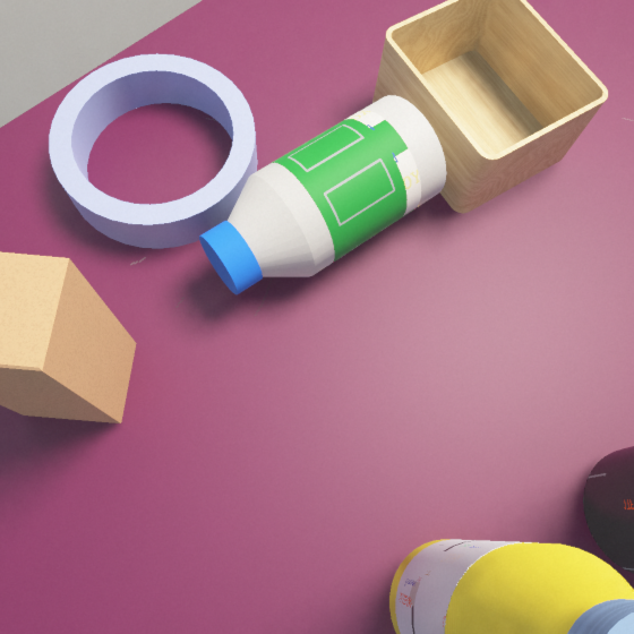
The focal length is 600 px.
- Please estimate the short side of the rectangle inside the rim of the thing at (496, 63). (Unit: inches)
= 2.7
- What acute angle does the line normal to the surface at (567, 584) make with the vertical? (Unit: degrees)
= 68
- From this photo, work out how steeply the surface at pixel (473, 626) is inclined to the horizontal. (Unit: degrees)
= 68
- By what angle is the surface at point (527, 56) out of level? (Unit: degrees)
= 90
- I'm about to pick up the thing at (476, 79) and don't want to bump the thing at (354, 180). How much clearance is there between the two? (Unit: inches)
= 0.4
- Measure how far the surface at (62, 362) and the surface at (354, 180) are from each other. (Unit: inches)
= 5.3
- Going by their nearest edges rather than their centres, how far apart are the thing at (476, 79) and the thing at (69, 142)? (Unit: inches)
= 2.7
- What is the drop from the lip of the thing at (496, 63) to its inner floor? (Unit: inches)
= 1.8
